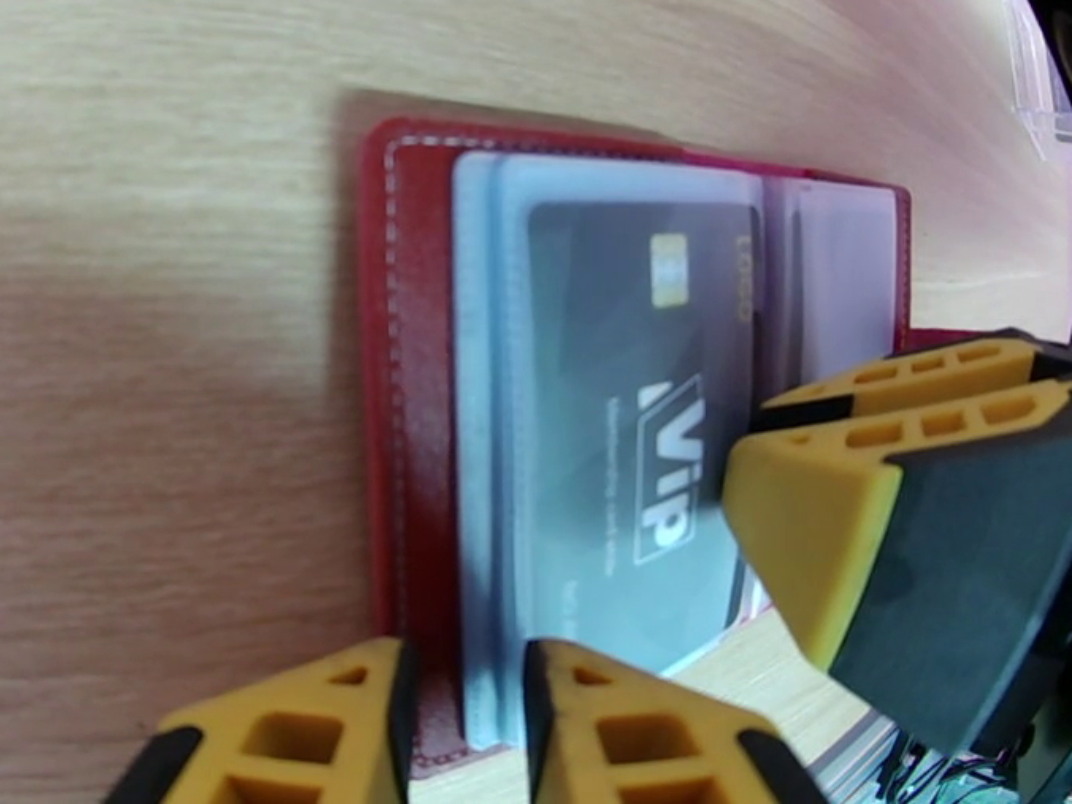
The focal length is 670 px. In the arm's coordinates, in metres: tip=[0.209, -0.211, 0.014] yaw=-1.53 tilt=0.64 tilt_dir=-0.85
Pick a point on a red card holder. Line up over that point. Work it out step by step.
Red card holder: pixel (409, 156)
Going straight down, the gripper lands at: (468, 657)
Gap right in the image ≈ -0.009 m
Gap up in the image ≈ 0.070 m
Image right, in the arm's axes = (cos(yaw), sin(yaw)) = (cos(-1.53), sin(-1.53)) = (0.041, -0.999)
Image up, in the arm's axes = (-sin(yaw), cos(yaw)) = (0.999, 0.041)
Move = gap right × image right + gap up × image up = -0.009 × (0.041, -0.999) + 0.070 × (0.999, 0.041) = (0.070, 0.012) m
Target = tip + move = (0.209, -0.211) + (0.070, 0.012) = (0.279, -0.199) m
Length of the move = √(0.070² + 0.012²) = 0.071 m
Already lined up (within 0.02 m)? 0.071 ≥ 0.02, so no
